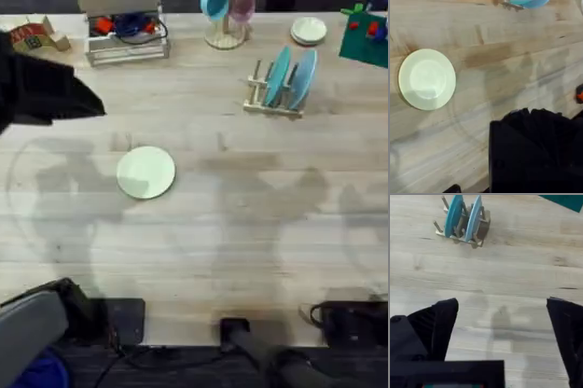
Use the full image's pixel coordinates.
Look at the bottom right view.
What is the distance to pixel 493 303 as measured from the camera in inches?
20.10

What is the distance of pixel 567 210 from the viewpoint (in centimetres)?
52.4

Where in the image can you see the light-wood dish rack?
(479, 231)

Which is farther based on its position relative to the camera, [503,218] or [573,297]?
[503,218]

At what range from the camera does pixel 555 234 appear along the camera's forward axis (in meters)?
0.52

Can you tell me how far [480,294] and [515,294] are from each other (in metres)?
0.09

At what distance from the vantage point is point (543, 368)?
1.578ft

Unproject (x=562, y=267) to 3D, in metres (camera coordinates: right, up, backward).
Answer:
(0.201, 0.065, -0.506)

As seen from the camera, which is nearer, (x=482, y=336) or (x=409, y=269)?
(x=482, y=336)

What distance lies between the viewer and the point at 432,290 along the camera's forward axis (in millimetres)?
528

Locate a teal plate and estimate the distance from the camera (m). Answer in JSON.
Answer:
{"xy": [454, 215], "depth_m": 0.449}

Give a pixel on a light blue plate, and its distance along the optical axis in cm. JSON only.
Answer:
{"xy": [472, 219], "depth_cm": 42.5}

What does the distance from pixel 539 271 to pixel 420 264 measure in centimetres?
31.8

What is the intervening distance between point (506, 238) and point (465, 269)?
140 mm

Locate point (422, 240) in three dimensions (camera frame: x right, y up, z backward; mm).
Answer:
(-172, 140, -547)

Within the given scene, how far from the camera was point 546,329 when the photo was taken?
491 millimetres

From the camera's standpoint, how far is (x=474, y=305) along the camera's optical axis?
20.24 inches

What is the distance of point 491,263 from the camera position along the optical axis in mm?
524

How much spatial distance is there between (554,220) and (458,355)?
0.44 metres

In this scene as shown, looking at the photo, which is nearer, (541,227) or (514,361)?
(514,361)
